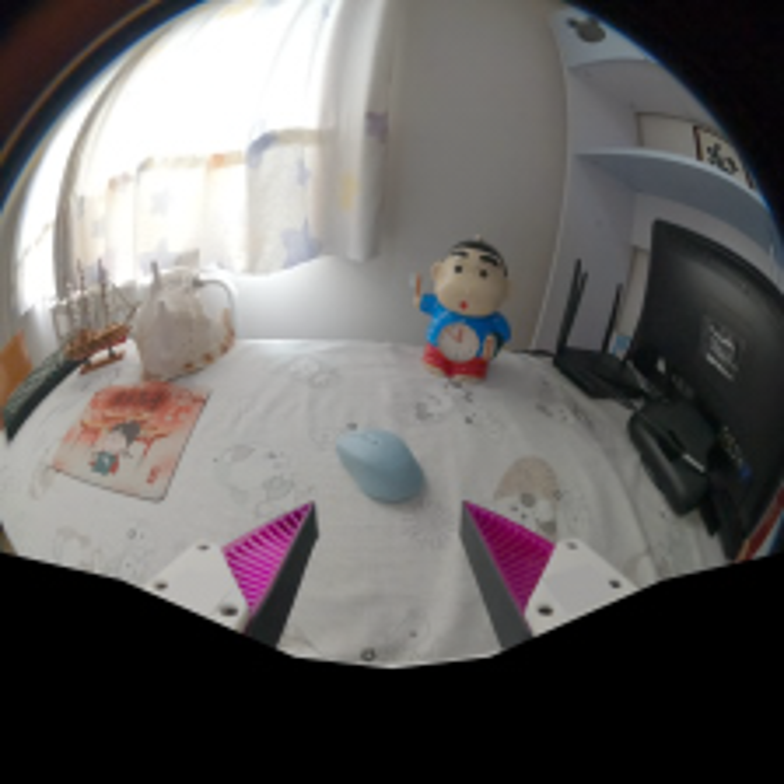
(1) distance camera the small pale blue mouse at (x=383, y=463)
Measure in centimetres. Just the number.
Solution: 28.3
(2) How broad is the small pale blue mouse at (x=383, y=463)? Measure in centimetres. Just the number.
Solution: 5.4
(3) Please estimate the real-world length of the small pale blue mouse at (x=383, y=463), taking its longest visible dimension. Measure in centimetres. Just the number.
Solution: 8.4
